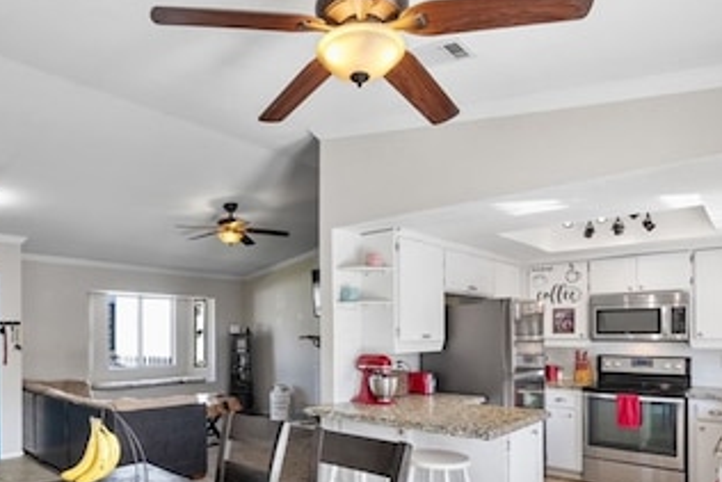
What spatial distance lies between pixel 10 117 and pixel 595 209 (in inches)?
150

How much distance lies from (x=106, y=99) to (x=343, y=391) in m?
2.43

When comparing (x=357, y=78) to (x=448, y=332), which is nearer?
(x=357, y=78)

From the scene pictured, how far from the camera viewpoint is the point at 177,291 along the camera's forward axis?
7.80 meters

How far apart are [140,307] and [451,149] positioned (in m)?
5.68

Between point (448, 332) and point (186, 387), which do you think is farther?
point (186, 387)

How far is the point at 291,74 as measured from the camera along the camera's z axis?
10.1 feet

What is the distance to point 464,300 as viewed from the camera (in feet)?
15.9

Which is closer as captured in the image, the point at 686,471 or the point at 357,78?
the point at 357,78

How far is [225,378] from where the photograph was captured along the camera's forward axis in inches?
323

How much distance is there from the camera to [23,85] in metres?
3.21

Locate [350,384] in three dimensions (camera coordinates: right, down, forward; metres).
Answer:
(-0.09, 1.01, 3.73)

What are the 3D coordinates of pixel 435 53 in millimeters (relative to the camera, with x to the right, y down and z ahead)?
(311, -836, 2791)

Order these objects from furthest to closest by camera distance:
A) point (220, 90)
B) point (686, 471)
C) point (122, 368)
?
point (122, 368) > point (686, 471) > point (220, 90)

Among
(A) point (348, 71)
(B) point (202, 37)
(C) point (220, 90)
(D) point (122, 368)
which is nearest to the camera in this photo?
(A) point (348, 71)

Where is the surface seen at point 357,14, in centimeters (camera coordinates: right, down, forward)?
(-3, -67, 182)

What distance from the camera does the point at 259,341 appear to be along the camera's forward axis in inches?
332

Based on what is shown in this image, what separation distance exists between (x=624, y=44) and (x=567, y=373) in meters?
3.66

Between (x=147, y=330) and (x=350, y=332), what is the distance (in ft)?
16.1

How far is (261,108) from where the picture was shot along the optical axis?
348 cm

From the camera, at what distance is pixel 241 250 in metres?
7.56

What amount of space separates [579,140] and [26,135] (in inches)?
139

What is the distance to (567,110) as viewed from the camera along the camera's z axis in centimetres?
314
